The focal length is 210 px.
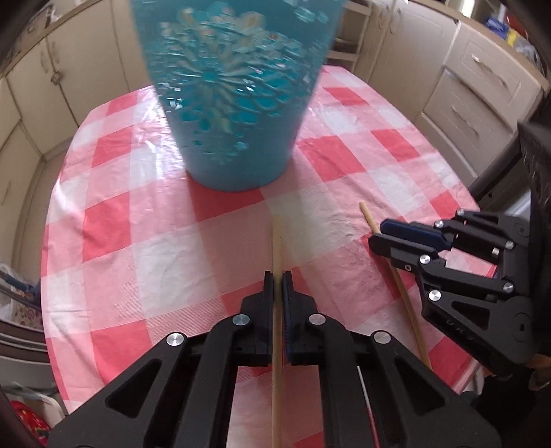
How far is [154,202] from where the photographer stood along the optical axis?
0.154 m

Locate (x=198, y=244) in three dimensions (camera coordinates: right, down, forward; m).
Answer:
(-0.052, 0.015, 0.141)

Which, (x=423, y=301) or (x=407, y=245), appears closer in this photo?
(x=423, y=301)

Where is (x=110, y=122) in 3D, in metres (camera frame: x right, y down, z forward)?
(-0.225, -0.139, 0.200)

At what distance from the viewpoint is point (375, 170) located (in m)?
0.194

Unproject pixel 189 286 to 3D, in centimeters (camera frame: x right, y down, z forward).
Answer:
(-5.5, 4.1, 12.6)

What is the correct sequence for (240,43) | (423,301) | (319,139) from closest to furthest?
1. (240,43)
2. (423,301)
3. (319,139)

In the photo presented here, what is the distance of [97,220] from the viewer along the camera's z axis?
0.138 meters

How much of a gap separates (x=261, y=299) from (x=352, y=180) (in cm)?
14.1

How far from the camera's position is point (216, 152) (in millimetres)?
126

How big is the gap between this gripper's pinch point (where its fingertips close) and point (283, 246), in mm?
26

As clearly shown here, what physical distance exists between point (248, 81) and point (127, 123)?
8.65 inches

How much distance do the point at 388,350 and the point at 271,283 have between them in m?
0.069

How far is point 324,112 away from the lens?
23.6 centimetres

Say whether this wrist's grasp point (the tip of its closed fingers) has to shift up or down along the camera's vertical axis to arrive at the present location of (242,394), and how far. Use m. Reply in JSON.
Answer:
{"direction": "down", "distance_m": 0.067}

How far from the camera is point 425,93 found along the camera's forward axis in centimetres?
53.2

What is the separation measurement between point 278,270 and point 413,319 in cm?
11.2

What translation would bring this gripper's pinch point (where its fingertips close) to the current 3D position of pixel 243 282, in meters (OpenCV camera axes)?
(-0.019, 0.003, 0.001)

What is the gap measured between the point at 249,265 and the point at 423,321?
0.467 feet

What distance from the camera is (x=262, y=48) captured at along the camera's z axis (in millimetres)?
66

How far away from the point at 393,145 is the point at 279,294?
0.222m

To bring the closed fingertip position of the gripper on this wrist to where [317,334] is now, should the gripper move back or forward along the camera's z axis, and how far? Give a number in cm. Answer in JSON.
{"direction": "back", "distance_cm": 6.0}

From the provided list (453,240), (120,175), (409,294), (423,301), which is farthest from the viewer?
(120,175)

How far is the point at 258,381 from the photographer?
0.101 m

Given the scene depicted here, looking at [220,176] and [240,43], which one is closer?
[240,43]

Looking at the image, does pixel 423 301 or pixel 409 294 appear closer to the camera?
pixel 423 301

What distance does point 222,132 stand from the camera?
10.9cm
